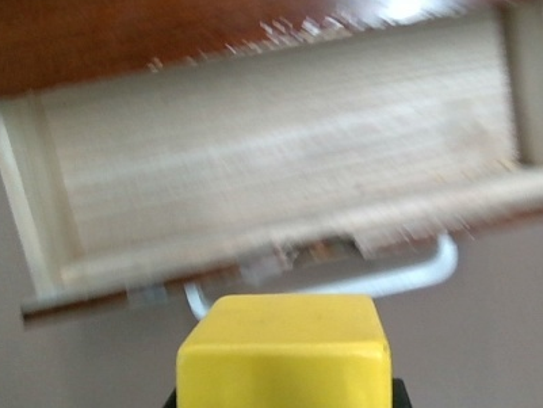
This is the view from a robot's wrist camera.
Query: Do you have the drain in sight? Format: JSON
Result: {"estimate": false}
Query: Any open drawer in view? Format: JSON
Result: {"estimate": true}
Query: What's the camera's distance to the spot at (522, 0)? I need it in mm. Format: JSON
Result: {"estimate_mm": 246}
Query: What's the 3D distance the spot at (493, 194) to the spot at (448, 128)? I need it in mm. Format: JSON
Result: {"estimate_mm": 60}
